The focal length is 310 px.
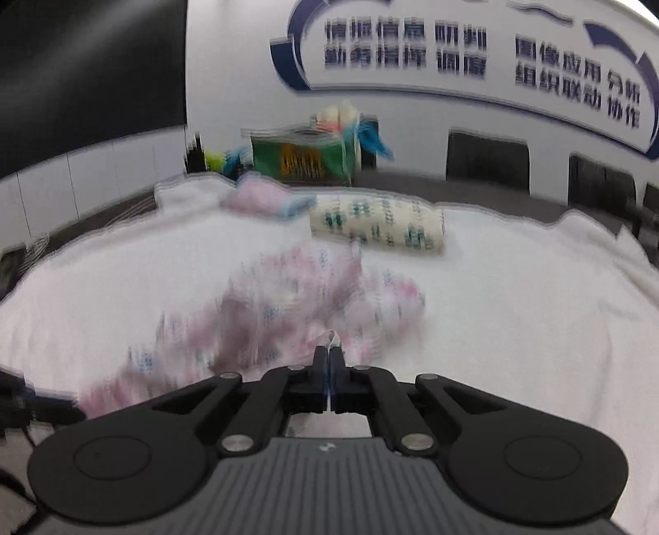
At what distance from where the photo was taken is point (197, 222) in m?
0.53

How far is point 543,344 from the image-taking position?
0.775 ft

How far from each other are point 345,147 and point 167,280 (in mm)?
580

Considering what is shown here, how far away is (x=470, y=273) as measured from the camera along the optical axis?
35.5 centimetres

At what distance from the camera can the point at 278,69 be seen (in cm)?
233.6

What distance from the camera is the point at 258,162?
79.5cm

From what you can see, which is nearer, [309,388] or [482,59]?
[309,388]

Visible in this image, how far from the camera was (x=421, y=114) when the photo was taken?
2.19 meters

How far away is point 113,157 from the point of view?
168.6cm

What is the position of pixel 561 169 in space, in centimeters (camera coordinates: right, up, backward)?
(198.3, 94.0, -194.8)

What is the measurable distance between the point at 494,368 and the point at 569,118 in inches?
109.85

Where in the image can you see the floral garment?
(288, 304)

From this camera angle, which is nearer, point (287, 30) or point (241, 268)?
point (241, 268)

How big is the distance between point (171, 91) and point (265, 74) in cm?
89.7

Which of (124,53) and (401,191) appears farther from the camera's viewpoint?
(124,53)

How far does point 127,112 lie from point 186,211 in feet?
6.57

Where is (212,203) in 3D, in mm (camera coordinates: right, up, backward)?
(-234, 153, -575)

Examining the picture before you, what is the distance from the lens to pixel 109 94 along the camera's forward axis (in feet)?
4.78
